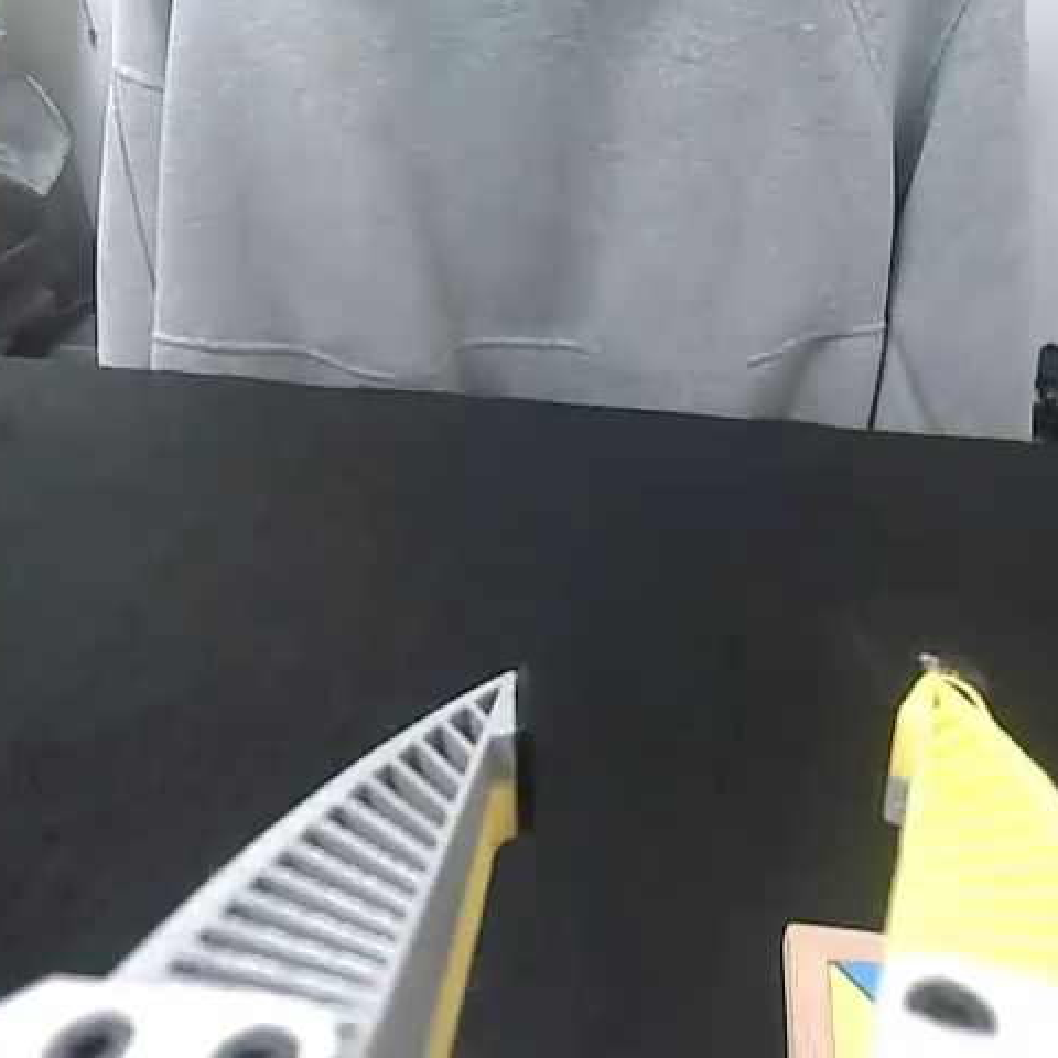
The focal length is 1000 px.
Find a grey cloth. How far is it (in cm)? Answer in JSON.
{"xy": [721, 208], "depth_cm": 48.8}
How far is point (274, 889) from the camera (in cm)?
8.7
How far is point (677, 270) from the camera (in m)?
0.505
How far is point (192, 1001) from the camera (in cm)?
7.1
